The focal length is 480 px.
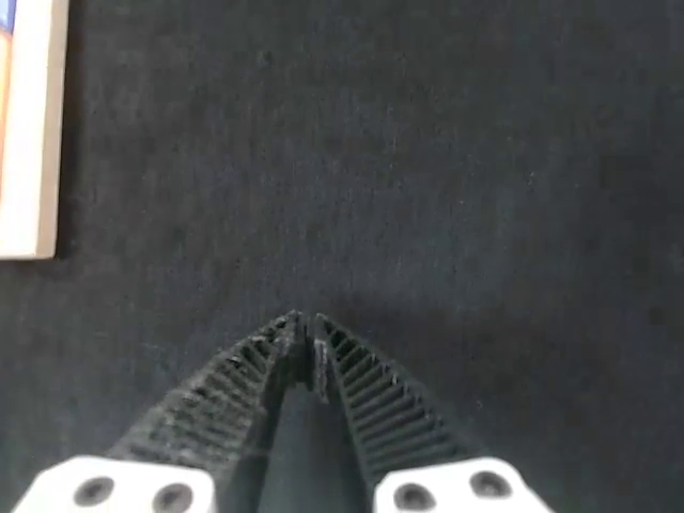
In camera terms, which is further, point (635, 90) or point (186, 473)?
point (635, 90)

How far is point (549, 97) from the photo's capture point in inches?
5.65

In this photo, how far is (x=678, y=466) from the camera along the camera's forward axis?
14.1 centimetres

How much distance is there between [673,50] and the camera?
0.477 feet

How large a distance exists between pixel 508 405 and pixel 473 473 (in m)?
0.072

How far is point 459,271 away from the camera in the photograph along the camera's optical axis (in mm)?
142

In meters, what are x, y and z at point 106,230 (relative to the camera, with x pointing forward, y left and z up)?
(0.139, 0.066, 0.005)

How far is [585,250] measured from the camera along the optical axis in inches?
5.61

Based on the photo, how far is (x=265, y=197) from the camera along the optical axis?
0.463ft

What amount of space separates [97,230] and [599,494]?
0.165 m

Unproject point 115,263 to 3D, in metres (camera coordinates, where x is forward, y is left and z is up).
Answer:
(0.139, 0.063, -0.004)

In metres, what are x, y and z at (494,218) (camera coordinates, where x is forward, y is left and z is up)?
(0.142, -0.046, 0.009)

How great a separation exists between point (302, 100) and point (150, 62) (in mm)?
46

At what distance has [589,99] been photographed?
0.471 ft

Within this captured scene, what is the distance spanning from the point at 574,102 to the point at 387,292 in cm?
7.9

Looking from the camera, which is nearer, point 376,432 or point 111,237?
point 376,432

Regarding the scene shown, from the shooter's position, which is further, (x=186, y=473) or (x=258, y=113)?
(x=258, y=113)

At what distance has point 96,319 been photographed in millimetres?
138

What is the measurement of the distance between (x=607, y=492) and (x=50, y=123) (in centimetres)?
19.0

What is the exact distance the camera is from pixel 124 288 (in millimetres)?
139

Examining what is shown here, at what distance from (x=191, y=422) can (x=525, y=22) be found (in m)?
0.141
